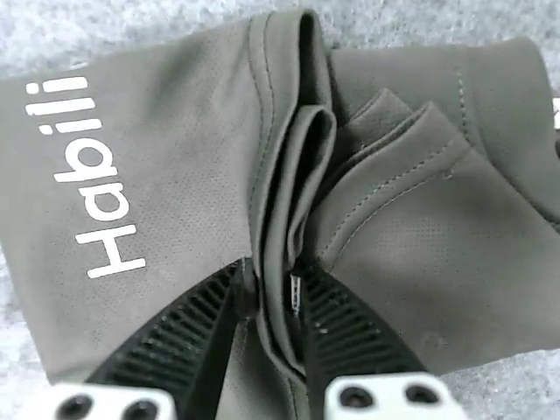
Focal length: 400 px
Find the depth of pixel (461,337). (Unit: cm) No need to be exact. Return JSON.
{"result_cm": 16}
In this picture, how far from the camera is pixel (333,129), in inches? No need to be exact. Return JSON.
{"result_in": 5}
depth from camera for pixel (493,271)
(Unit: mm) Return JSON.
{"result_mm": 147}
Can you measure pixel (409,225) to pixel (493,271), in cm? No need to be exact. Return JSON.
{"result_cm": 4}
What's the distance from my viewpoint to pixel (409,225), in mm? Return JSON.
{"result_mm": 144}
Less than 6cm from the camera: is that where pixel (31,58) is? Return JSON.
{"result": false}
